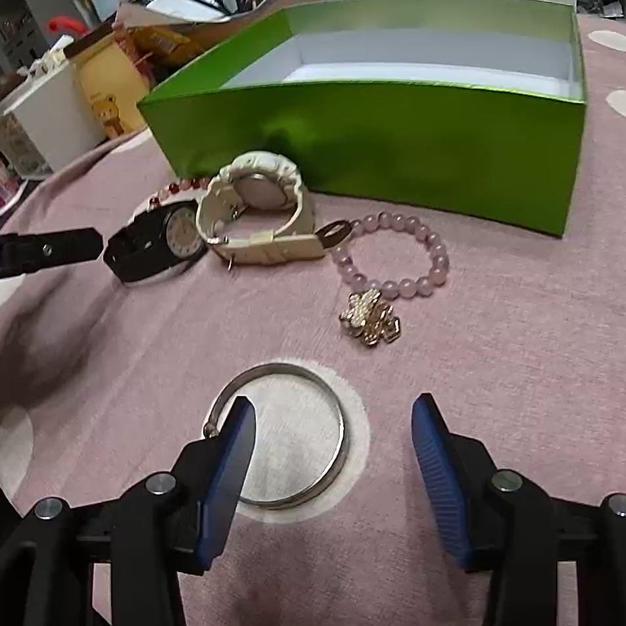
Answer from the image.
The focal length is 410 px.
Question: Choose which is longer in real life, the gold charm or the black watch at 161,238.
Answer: black watch

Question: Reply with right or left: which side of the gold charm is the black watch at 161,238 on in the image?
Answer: left

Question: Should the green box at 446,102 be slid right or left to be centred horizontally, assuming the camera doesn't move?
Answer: left

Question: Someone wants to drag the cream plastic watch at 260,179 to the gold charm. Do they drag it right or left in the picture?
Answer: right

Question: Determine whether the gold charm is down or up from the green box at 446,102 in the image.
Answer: down

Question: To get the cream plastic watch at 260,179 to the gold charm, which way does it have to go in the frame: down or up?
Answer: down

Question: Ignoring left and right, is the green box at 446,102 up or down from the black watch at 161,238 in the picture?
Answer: up

